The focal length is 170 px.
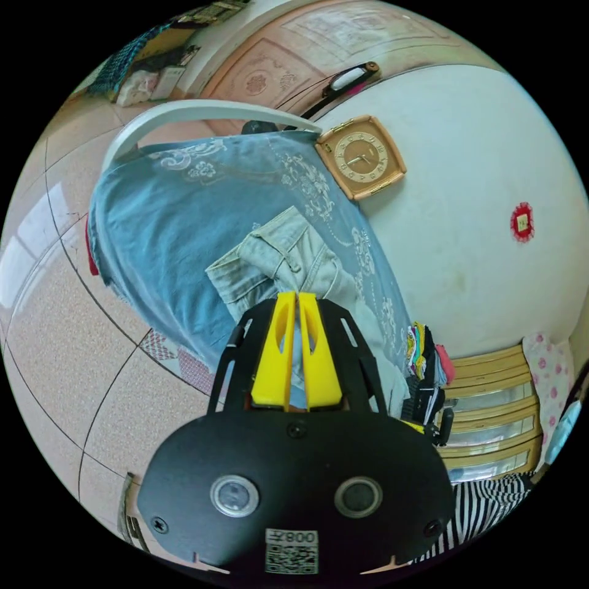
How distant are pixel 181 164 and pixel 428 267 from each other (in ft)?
5.182

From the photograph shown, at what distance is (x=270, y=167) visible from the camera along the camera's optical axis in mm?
454

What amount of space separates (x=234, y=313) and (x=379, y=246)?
121.4 cm

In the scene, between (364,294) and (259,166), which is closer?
(259,166)

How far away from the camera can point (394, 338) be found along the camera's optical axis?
1.028 metres

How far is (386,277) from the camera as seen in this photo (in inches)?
43.69

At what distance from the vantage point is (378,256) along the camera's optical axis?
108.7cm

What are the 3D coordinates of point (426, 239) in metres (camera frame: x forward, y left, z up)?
(1.002, -0.950, 0.441)

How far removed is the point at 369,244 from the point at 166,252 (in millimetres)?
1036

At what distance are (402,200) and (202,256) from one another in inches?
48.21

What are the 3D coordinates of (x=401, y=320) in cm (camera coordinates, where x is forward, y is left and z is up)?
(126.4, -87.1, -17.1)

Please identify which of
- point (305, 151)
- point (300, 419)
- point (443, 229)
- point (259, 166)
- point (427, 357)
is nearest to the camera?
point (300, 419)

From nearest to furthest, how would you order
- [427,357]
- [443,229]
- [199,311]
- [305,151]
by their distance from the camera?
[199,311] < [305,151] < [443,229] < [427,357]

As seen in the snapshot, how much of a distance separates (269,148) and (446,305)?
5.966ft

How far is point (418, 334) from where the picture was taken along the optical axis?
1314 mm

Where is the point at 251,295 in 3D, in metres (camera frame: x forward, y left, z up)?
(0.297, 0.078, 0.008)

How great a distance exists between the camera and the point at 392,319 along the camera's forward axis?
105.6 centimetres

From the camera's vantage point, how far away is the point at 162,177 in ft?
0.703

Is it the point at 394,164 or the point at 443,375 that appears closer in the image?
the point at 394,164

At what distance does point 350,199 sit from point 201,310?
1010 mm

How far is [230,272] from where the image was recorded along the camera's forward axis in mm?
274

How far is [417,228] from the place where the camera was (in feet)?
3.224
